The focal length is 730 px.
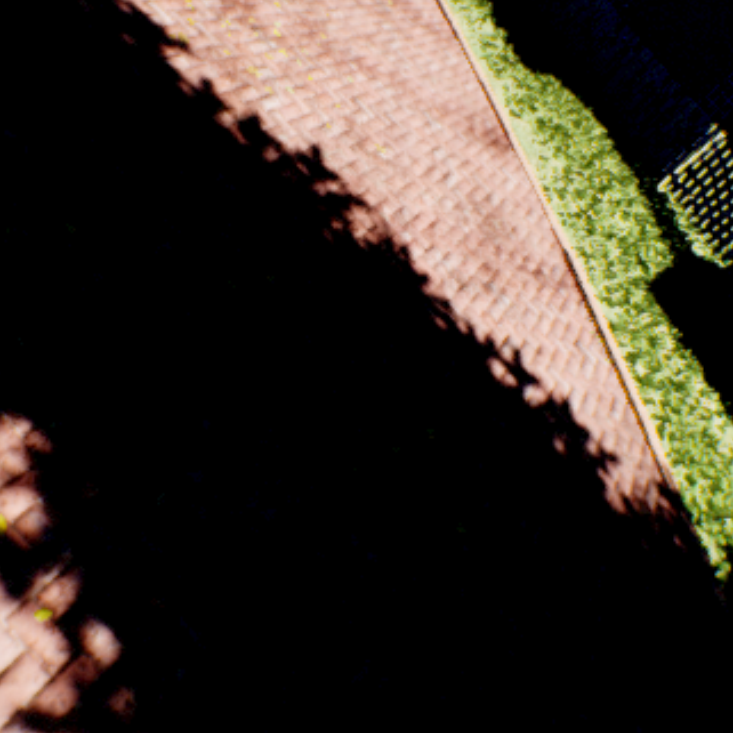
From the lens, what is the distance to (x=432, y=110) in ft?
30.0

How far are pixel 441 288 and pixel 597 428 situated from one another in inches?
84.2

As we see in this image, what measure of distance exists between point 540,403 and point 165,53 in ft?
15.5

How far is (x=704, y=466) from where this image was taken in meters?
8.74

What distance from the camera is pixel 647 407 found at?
8719mm

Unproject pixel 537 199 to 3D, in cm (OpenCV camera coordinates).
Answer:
(226, -229, 970)

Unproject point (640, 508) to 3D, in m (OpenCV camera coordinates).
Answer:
(2.59, 1.27, 7.40)

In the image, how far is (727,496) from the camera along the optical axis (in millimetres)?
8749

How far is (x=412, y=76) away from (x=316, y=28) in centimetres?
162

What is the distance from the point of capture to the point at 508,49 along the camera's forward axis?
1275cm

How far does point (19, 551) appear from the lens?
3.57 m

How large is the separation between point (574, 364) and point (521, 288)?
3.18ft

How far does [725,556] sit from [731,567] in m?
0.15

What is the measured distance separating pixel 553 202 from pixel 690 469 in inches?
153

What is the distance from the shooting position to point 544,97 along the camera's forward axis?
12.3m

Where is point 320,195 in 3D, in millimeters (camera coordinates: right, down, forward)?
(-432, -1613, 6554)

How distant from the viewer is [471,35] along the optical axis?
40.7 feet

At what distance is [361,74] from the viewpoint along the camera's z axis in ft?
27.6
